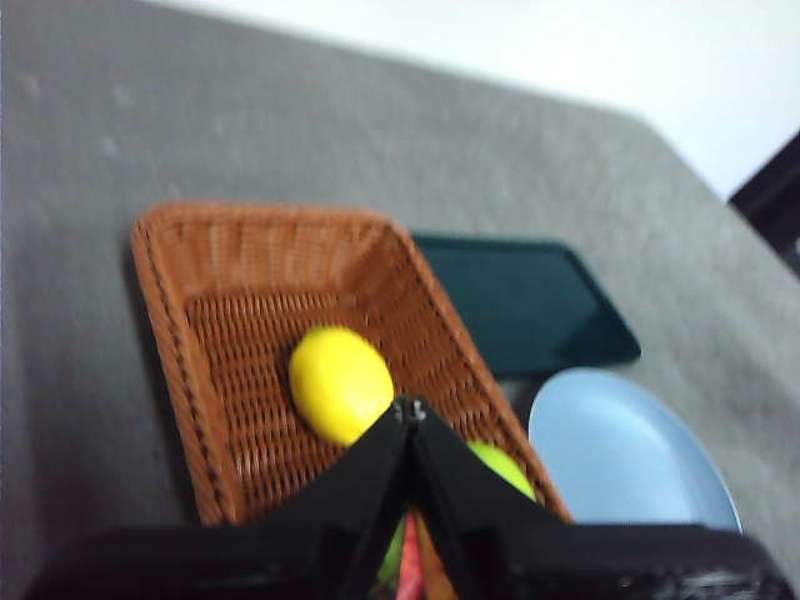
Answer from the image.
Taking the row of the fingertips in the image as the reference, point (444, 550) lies below it.
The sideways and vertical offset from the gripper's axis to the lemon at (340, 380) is 4.0 cm to the left and 8.6 cm down.
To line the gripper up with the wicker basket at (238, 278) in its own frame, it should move 12.0 cm to the left and 5.2 cm down.
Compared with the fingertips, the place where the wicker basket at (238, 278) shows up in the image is higher.
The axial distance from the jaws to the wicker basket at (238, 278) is 26.2 cm.
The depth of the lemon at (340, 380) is 32.7 cm.
